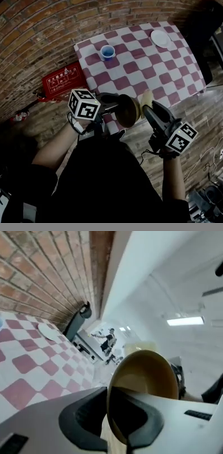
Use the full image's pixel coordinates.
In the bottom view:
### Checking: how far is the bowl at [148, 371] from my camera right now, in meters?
Somewhere near 0.139 meters.

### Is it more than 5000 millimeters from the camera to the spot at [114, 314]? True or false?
False

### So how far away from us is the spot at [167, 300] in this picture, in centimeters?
Somewhere near 199.0 centimeters.

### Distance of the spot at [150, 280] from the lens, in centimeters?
The depth is 192.0 centimeters.

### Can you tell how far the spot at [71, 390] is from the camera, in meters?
Approximately 0.308 meters.

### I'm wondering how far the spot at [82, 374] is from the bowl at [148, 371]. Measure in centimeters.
It's about 46.5 centimeters.

